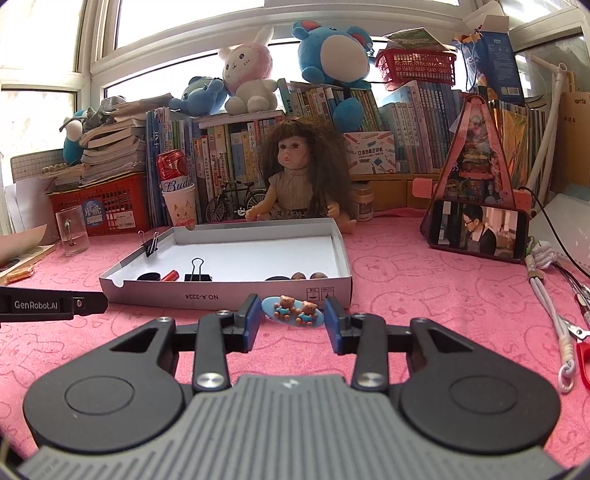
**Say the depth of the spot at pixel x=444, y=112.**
57 centimetres

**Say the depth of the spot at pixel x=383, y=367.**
6 centimetres

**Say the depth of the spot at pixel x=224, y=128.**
62 centimetres

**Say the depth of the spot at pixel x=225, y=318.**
10 centimetres

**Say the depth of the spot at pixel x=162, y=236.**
45 centimetres

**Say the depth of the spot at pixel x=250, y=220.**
51 centimetres

